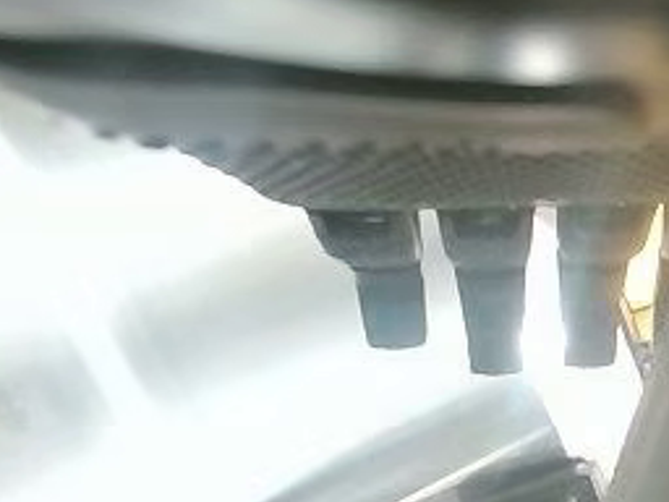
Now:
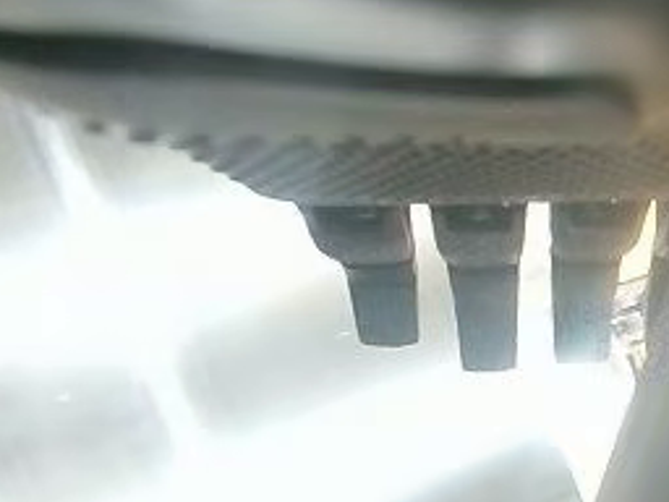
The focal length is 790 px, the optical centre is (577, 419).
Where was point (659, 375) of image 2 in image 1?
moved
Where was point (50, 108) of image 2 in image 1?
on the gripper
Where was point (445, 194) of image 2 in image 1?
on the gripper
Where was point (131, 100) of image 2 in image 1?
on the gripper
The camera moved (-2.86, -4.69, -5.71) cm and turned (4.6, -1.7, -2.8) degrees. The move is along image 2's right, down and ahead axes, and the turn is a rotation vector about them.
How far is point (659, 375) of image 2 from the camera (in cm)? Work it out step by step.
In image 1: it moved, so can't triangulate
Depth by eye: about 6.3 cm
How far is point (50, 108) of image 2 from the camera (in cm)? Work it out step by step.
In image 1: it moves with the camera, so can't triangulate
Depth by eye: about 6.2 cm
